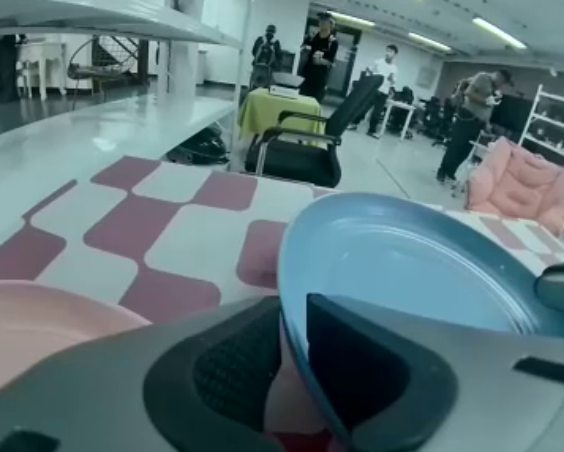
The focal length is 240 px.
Tell me whether the blue plate near (406, 263) is closer to the camera than the point at (321, 166). Answer: yep
What's the z-distance of the point at (127, 253) from the camera? Answer: 17.4 centimeters
How far does the camera sit from the point at (444, 21)? Answer: 310.9 centimeters
